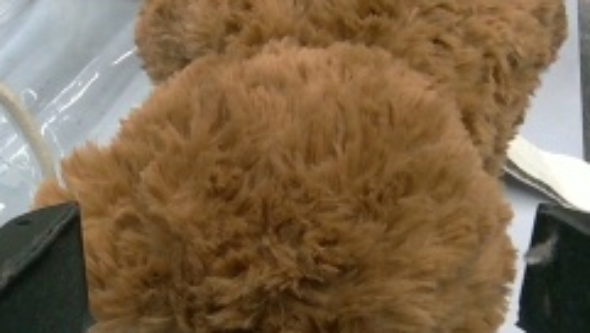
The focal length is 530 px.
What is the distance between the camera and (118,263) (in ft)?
0.452

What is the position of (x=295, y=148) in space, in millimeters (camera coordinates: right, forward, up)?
(0, 134, 4)

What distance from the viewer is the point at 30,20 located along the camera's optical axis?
0.391 metres

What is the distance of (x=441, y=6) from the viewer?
0.181 metres

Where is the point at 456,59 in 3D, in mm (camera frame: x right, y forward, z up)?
(52, 179, 34)

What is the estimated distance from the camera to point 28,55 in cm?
36.2

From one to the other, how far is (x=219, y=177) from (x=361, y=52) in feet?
0.190

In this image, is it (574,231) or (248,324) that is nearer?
(574,231)

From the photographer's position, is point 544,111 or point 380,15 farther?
point 544,111

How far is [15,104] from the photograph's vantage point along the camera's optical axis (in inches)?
7.26

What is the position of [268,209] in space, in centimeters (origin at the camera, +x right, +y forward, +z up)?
(-0.7, 13.0, -1.1)

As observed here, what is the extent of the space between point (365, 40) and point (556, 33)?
0.103 m

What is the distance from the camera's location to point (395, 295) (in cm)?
12.7

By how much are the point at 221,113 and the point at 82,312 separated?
0.229 feet

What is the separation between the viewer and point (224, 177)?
0.134 metres

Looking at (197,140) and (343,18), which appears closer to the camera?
(197,140)

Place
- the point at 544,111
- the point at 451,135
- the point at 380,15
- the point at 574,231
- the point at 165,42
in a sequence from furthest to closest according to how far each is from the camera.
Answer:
1. the point at 544,111
2. the point at 165,42
3. the point at 380,15
4. the point at 451,135
5. the point at 574,231

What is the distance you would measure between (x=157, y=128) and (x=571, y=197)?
22.1cm

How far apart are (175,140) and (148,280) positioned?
0.038m

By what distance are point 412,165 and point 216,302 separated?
5.9 cm

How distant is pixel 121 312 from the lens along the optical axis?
5.36 inches

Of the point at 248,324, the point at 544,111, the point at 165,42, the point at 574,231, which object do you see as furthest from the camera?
the point at 544,111

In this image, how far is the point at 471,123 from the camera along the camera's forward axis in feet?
0.592
